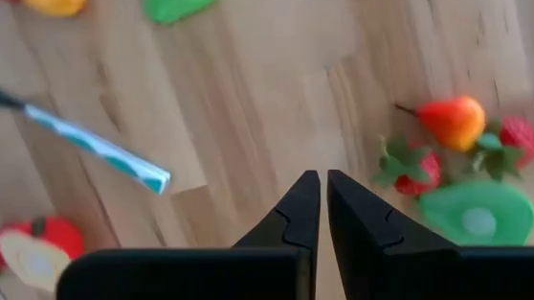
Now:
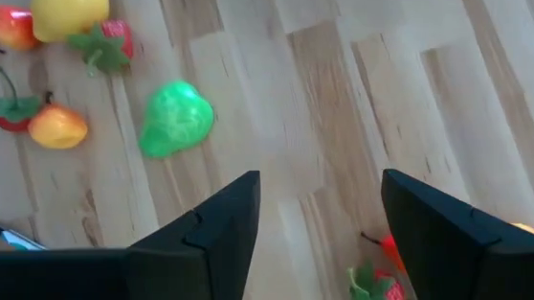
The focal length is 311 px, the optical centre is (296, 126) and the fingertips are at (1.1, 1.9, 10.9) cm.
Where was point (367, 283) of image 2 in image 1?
[399, 153]
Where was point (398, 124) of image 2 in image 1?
out of view
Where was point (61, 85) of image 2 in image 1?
out of view
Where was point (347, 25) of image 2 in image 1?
out of view
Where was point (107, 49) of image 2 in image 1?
out of view
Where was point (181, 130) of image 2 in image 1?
out of view
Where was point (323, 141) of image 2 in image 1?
out of view
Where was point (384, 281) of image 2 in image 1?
[418, 150]
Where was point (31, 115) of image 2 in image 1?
out of view
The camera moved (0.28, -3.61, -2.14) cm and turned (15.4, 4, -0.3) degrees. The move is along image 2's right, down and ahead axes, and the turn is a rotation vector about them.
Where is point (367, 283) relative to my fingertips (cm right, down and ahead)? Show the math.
Match in image 1: (399, 153)
Lens distortion: small
With the camera's turn undone = (399, 153) rotated by (-15.4, -4, 0.3) degrees = (380, 240)
Disparity in y = 240 - 283 = -43 px
Pixels from centre = 240 - 126 = 114 px
Depth = (focal length × move down - pixels from centre × move ahead) / disparity = (311 × (-3.61) - 114 × (-2.14)) / (-43) = (-1122.71 - (-243.96)) / (-43) = -878.75 / (-43) = 20.4 cm
Right of the camera = (x - centre x) × depth / focal length = (367 - 296) × 20.4 / 311 = 4.7 cm
Down from the camera = (y - centre y) × depth / focal length = (283 - 126) × 20.4 / 311 = 10.3 cm
From the fingertips = (right, down, depth) - fingertips = (4.7, 10.3, 20.4) - (1.1, 1.9, 10.9) = (3.6, 8.4, 9.5) cm
Between the fingers? no
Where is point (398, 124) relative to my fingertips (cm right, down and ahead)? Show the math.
Match in image 1: out of view, so can't triangulate
Estimated depth ≈ 22.7 cm
Right of the camera = (x - centre x) × depth / focal length = (398 - 296) × 22.7 / 311 = 7.4 cm
Down from the camera = (y - centre y) × depth / focal length = (124 - 126) × 22.7 / 311 = -0.1 cm
From the fingertips = (right, down, depth) - fingertips = (7.4, -0.1, 22.7) - (1.1, 1.9, 10.9) = (6.3, -2.0, 11.8) cm
Between the fingers? no
